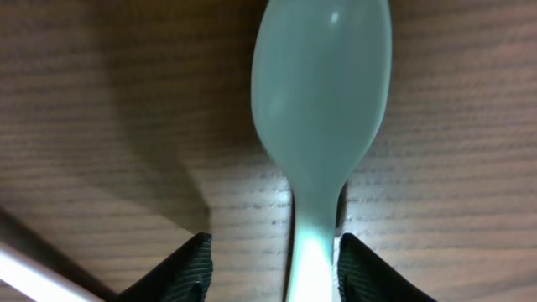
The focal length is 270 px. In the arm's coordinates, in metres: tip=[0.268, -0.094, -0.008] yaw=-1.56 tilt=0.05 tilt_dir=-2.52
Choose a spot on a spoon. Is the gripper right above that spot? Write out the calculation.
Spoon: pixel (323, 100)
Going straight down, the gripper lands at: (266, 235)
Offset right in the picture: about 0.014 m
Offset up in the picture: about 0.054 m
Picture right, in the arm's axes = (cos(yaw), sin(yaw)) = (cos(-1.56), sin(-1.56)) = (0.011, -1.000)
Picture up, in the arm's axes = (-sin(yaw), cos(yaw)) = (1.000, 0.011)
Move = offset right * picture right + offset up * picture up = 0.014 * (0.011, -1.000) + 0.054 * (1.000, 0.011) = (0.054, -0.013) m
Goal = tip + move = (0.268, -0.094) + (0.054, -0.013) = (0.322, -0.107) m
Length of the move = sqrt(0.054^2 + (-0.013)^2) = 0.056 m
Lined up (within 0.02 m)? 0.056 >= 0.02, so no
